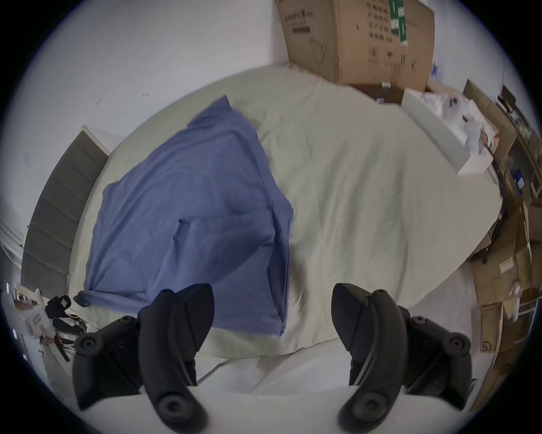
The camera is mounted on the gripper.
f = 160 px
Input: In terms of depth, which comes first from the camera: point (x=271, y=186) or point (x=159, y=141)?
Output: point (x=271, y=186)
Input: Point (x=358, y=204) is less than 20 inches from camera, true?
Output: yes
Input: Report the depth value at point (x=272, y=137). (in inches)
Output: 12.2 inches
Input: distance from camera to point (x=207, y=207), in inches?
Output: 10.3 inches
